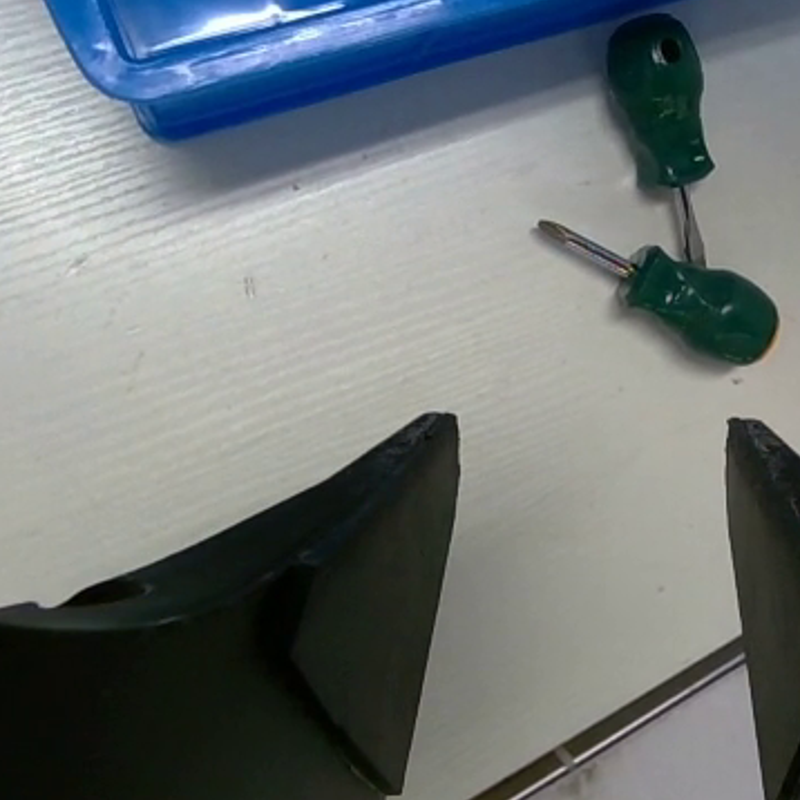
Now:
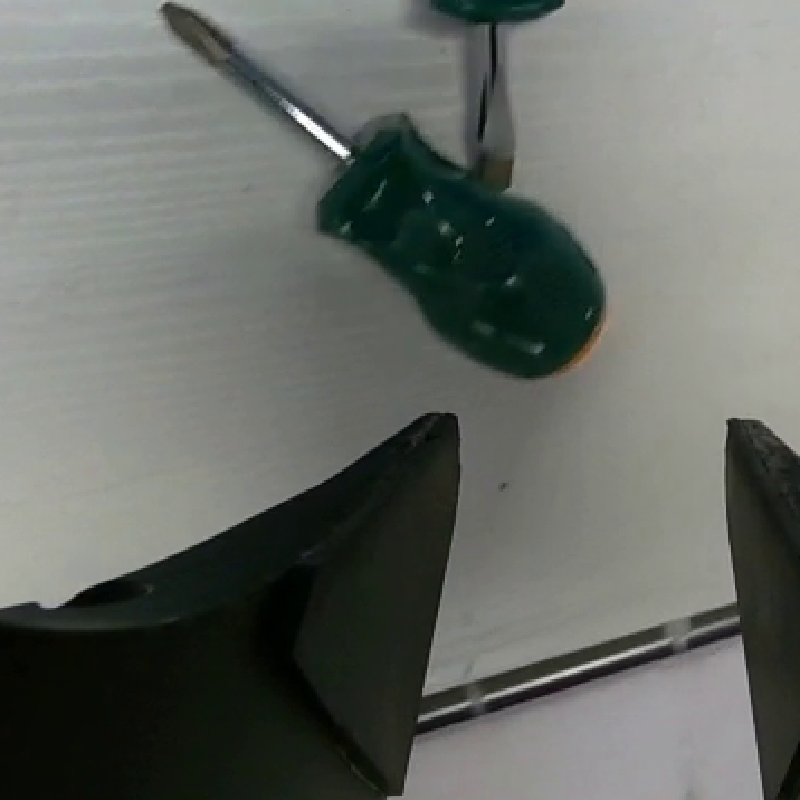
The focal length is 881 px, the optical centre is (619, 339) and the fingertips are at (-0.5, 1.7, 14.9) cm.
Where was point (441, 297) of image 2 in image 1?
[695, 327]
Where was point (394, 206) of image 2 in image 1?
[662, 286]
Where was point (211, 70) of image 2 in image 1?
[559, 248]
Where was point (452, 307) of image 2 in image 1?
[702, 330]
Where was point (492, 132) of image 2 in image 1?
[692, 243]
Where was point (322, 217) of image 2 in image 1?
[633, 299]
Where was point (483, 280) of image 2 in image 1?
[715, 310]
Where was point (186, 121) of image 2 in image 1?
[552, 276]
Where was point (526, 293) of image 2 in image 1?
[737, 313]
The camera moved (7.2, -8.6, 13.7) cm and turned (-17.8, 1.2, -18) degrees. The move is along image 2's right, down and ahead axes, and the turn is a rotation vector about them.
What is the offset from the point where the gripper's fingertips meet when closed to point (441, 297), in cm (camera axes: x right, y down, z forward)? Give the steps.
In image 1: (695, 327)
Lens distortion: small
With the camera's turn undone = (695, 327) rotated by (17.8, -1.2, 18) degrees = (724, 71)
Shift in x = 724 - 441 = 283 px
Pixels from centre = 724 - 619 = 105 px
Depth = (focal length * move right - pixels from centre * move ahead) / shift = (881 * 7.2 - 105 * 13.7) / 283 = (6343.2 - 1438.5) / 283 = 4904.7 / 283 = 17.3 cm
Right of the camera = (x - centre x) * depth / focal length = (441 - 619) * 17.3 / 881 = -3.5 cm
Down from the camera = (y - centre y) * depth / focal length = (297 - 339) * 17.3 / 881 = -0.8 cm
Offset = (right, down, depth) - fingertips = (-3.5, -0.8, 17.3) - (-0.5, 1.7, 14.9) = (-3.0, -2.5, 2.4) cm
Is that point where the fingertips would close? no
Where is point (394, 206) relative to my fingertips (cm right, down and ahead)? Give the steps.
In image 1: (662, 286)
Lens distortion: small
With the camera's turn undone = (662, 286) rotated by (17.8, -1.2, 18) degrees = (706, 16)
Shift in x = 706 - 394 = 312 px
Pixels from centre = 706 - 619 = 87 px
Depth = (focal length * move right - pixels from centre * move ahead) / shift = (881 * 7.2 - 87 * 13.7) / 312 = (6343.2 - 1191.9) / 312 = 5151.3 / 312 = 16.5 cm
Right of the camera = (x - centre x) * depth / focal length = (394 - 619) * 16.5 / 881 = -4.2 cm
Down from the camera = (y - centre y) * depth / focal length = (206 - 339) * 16.5 / 881 = -2.5 cm
Offset = (right, down, depth) - fingertips = (-4.2, -2.5, 16.5) - (-0.5, 1.7, 14.9) = (-3.7, -4.2, 1.6) cm
Is that point where the fingertips would close? no
